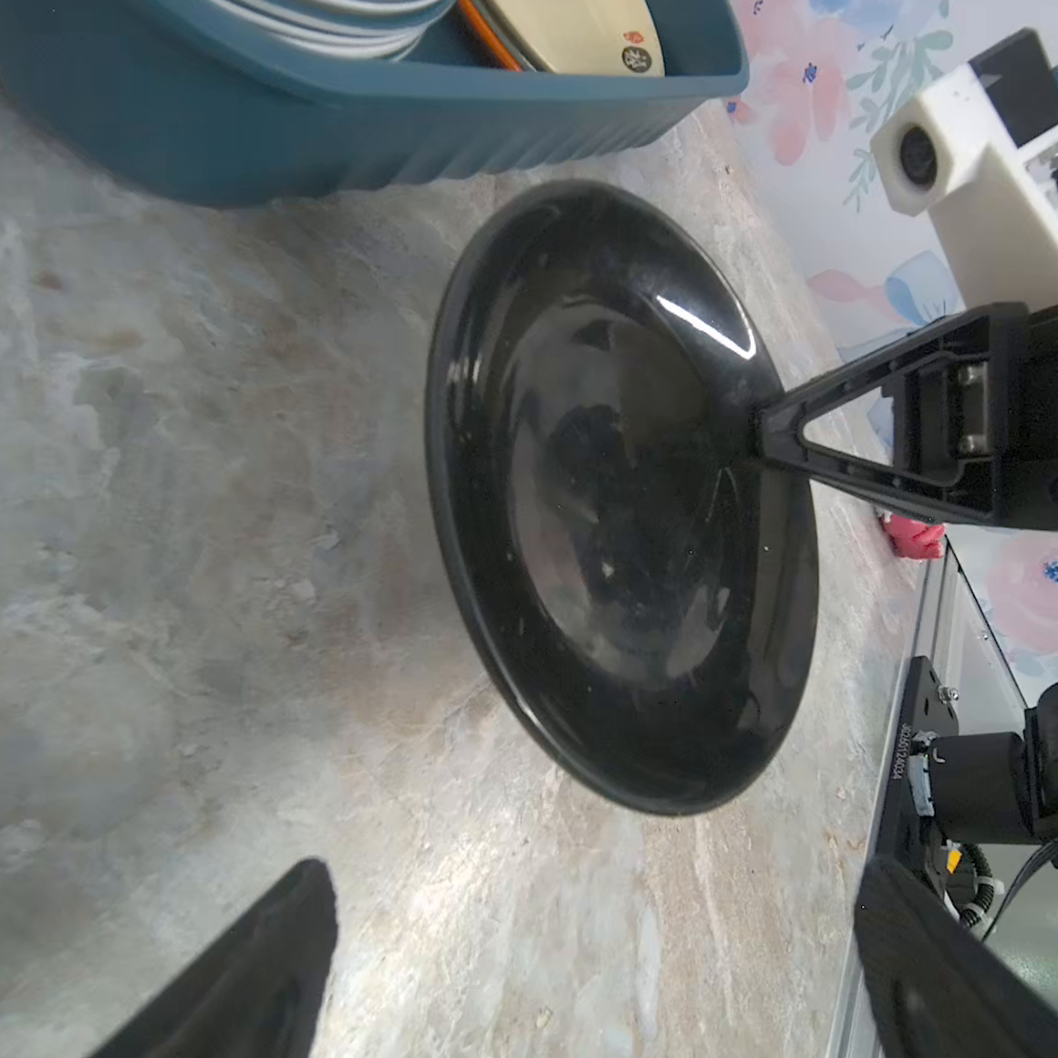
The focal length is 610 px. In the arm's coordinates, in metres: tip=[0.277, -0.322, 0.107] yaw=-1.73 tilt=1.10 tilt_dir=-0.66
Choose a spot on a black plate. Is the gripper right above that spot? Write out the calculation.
Black plate: pixel (626, 541)
Where the gripper would land: (350, 862)
Offset right in the picture: about 0.037 m
Offset up in the picture: about 0.076 m
Picture right, in the arm's axes = (cos(yaw), sin(yaw)) = (cos(-1.73), sin(-1.73)) = (-0.159, -0.987)
Picture up, in the arm's axes = (-sin(yaw), cos(yaw)) = (0.987, -0.159)
Move = offset right * picture right + offset up * picture up = 0.037 * (-0.159, -0.987) + 0.076 * (0.987, -0.159) = (0.069, -0.049) m
Goal = tip + move = (0.277, -0.322) + (0.069, -0.049) = (0.346, -0.371) m
Length of the move = sqrt(0.069^2 + (-0.049)^2) = 0.085 m
Lined up (within 0.02 m)? 0.085 >= 0.02, so no
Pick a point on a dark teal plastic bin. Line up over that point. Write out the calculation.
Dark teal plastic bin: pixel (230, 119)
Where the gripper would land: (350, 862)
Offset right in the picture: about -0.074 m
Offset up in the picture: about 0.139 m
Picture right, in the arm's axes = (cos(yaw), sin(yaw)) = (cos(-1.73), sin(-1.73)) = (-0.159, -0.987)
Picture up, in the arm's axes = (-sin(yaw), cos(yaw)) = (0.987, -0.159)
Move = offset right * picture right + offset up * picture up = -0.074 * (-0.159, -0.987) + 0.139 * (0.987, -0.159) = (0.149, 0.051) m
Goal = tip + move = (0.277, -0.322) + (0.149, 0.051) = (0.426, -0.271) m
Length of the move = sqrt(0.149^2 + 0.051^2) = 0.157 m
Lined up already (within 0.02 m)? 0.157 >= 0.02, so no
